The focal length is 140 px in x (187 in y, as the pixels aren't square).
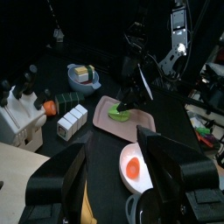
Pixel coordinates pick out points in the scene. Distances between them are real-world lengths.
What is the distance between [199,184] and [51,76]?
23.78 inches

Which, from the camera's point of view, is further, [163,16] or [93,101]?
[163,16]

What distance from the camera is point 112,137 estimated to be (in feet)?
1.413

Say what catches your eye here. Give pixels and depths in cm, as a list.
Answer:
- fried egg (135, 167): 35.7 cm
- blue bowl (81, 89): 50.0 cm

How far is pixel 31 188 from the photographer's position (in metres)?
0.069

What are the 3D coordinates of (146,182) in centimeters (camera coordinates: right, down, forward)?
(8.9, 13.5, 35.5)

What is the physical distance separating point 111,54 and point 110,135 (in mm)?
533

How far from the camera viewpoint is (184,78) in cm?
89.6

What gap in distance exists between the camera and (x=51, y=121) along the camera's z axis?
16.54 inches

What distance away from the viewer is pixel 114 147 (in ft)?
1.341

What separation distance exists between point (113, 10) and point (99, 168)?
2.218 ft

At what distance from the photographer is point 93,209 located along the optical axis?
29.3 centimetres

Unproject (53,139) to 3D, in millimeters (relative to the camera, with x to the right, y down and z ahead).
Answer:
(-164, 56, 382)

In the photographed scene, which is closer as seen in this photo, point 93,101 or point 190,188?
point 190,188

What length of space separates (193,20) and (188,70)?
218mm

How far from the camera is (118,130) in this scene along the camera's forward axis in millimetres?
450

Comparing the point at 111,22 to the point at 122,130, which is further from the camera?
the point at 111,22

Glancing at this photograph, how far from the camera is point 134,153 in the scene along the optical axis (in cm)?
39.8
